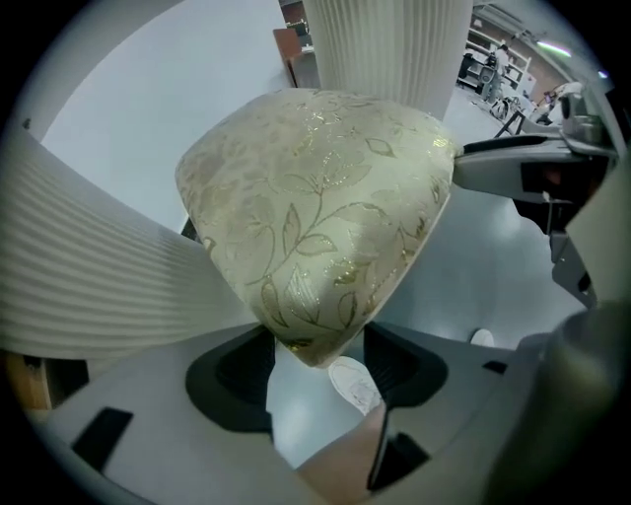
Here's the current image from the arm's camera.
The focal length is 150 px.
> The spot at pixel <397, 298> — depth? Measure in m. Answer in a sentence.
Judging by eye, the spot at pixel <397, 298> is 0.442 meters from the camera.
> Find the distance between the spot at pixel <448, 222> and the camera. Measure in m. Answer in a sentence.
Looking through the camera, the spot at pixel <448, 222> is about 0.440 meters away.
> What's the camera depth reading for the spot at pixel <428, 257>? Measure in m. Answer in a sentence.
Looking through the camera, the spot at pixel <428, 257> is about 0.437 meters away.
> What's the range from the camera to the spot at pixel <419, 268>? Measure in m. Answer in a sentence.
Along the camera's viewing axis, the spot at pixel <419, 268> is 0.441 meters out.
